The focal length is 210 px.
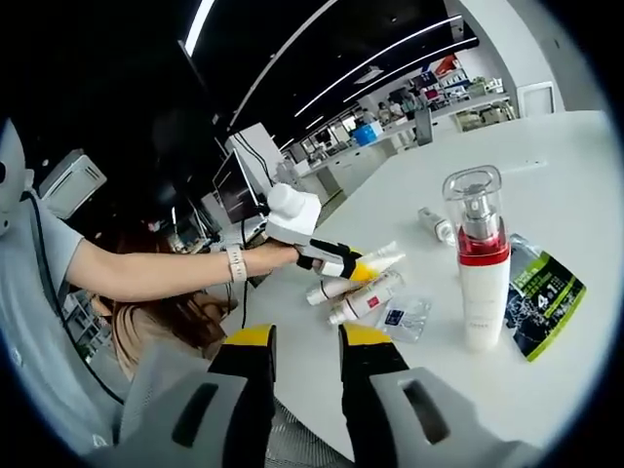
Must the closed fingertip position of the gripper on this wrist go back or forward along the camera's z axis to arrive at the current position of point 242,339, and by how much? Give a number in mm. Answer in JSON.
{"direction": "back", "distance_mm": 44}

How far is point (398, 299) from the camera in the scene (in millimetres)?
253

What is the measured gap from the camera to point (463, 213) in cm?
9.1

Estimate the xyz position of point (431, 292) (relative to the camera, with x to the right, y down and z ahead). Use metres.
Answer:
(0.160, 0.076, 0.227)

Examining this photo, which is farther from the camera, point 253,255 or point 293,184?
point 293,184

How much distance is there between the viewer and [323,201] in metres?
3.871

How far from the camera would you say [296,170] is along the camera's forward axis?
12.010 ft

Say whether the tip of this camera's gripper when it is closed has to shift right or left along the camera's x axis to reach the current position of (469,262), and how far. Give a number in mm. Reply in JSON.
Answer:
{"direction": "right", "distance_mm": 85}

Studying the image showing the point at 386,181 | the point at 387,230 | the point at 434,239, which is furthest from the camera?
the point at 386,181

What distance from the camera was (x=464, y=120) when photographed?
8.701 feet

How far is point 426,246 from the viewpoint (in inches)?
12.15

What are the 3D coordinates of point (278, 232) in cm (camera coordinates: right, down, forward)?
(-4.0, -0.2, 27.0)

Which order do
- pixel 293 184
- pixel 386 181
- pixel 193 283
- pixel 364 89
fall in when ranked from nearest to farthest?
1. pixel 193 283
2. pixel 386 181
3. pixel 293 184
4. pixel 364 89

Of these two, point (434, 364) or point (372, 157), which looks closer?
point (434, 364)

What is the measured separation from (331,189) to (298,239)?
3711 millimetres

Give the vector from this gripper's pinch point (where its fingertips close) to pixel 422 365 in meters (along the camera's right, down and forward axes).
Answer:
(0.104, 0.078, 0.026)

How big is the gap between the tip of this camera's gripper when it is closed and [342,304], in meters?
0.157

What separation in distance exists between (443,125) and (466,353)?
231.3cm

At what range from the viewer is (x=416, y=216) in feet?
1.319

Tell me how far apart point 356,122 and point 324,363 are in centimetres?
577.9

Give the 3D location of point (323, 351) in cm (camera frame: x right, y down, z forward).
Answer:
(2.0, 16.2, 24.9)

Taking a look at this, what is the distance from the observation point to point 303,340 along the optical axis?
28.9 cm

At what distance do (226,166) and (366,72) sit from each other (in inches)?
215.09

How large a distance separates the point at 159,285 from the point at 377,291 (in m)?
0.304

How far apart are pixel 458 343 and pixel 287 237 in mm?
245

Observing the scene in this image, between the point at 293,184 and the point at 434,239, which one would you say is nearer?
the point at 434,239

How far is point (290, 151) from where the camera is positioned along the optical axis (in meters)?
5.406
